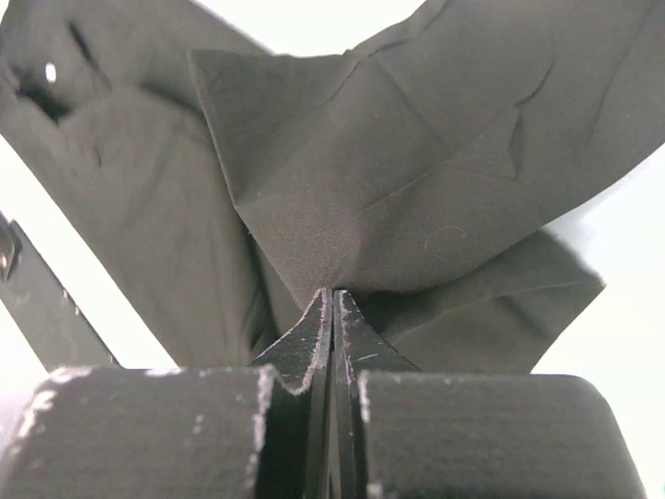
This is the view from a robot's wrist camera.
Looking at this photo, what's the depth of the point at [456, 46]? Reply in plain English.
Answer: In this image, the depth of the point at [456, 46] is roughly 236 mm.
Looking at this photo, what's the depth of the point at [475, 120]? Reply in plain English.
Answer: In this image, the depth of the point at [475, 120] is roughly 233 mm.
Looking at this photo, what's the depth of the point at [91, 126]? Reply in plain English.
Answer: In this image, the depth of the point at [91, 126] is roughly 389 mm.
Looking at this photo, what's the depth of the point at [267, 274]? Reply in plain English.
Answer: In this image, the depth of the point at [267, 274] is roughly 328 mm.
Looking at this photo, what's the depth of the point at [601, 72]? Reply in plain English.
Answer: In this image, the depth of the point at [601, 72] is roughly 209 mm.
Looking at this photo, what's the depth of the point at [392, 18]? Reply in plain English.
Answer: In this image, the depth of the point at [392, 18] is roughly 265 mm.
